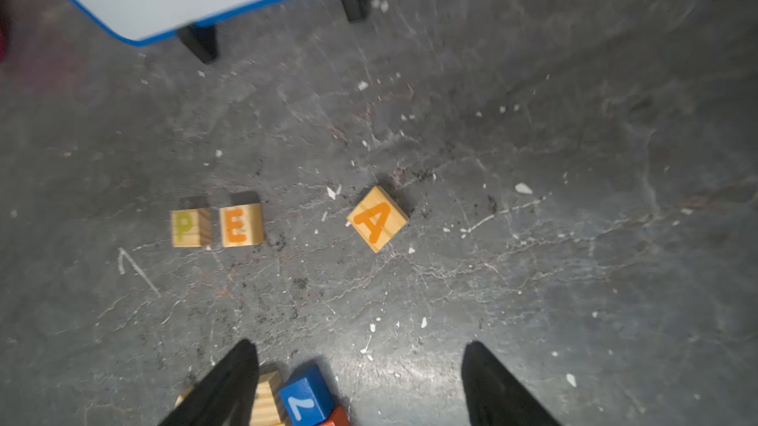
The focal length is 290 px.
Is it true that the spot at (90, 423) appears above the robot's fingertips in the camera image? no
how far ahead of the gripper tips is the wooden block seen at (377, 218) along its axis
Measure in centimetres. 9.9 cm
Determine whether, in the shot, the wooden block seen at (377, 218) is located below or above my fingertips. above
